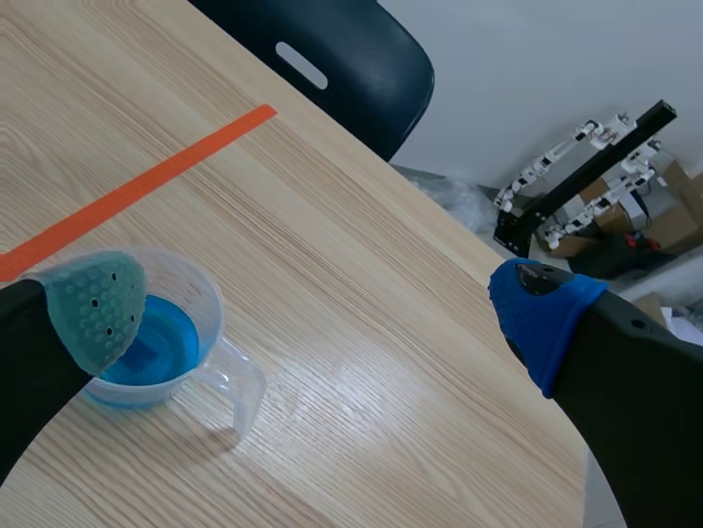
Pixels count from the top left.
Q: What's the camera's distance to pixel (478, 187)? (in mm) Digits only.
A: 1874
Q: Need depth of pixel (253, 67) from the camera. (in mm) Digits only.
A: 557
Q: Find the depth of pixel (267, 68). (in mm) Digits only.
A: 570
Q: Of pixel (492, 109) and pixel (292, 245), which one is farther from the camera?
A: pixel (492, 109)
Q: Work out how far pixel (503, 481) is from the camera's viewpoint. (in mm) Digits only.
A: 412
